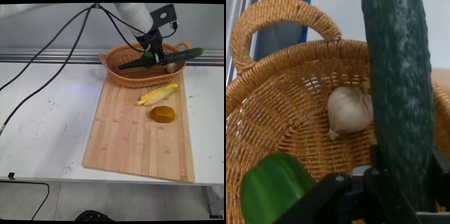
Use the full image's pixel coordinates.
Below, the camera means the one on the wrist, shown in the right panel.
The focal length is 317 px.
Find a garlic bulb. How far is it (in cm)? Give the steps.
Location: (349, 111)
Edges: (344, 86), (354, 132)
Span in pixels = sqrt((354 - 344)^2 + (132 - 86)^2) = 47 px
Real span ≈ 5.2 cm
Distance = focal length * real span / span in pixels = 317 * 5.2 / 47 = 35.1 cm
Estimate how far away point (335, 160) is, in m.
0.347
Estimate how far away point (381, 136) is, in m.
0.149
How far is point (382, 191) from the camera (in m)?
0.116
